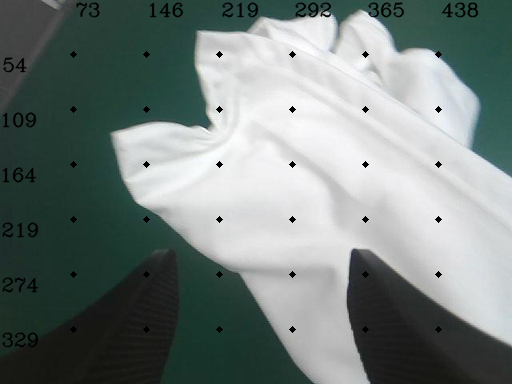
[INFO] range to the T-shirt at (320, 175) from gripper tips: 0.158 m
